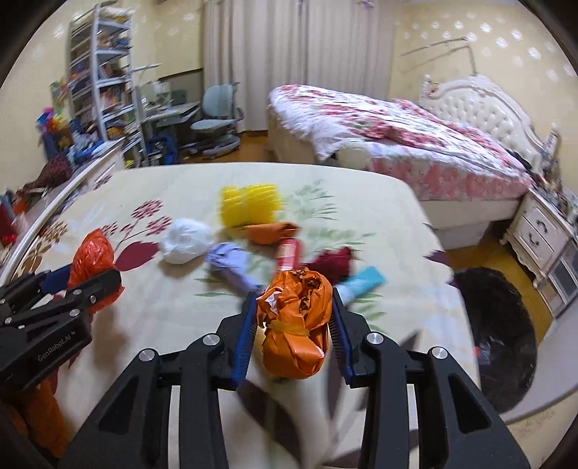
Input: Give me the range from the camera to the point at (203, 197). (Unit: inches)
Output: About 12.6 inches.
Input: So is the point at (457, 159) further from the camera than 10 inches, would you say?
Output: Yes.
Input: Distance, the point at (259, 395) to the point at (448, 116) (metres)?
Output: About 2.875 metres.
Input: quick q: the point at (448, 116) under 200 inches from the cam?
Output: Yes.
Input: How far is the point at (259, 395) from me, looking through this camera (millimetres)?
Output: About 130 millimetres.
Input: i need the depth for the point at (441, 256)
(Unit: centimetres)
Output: About 24.3 centimetres.
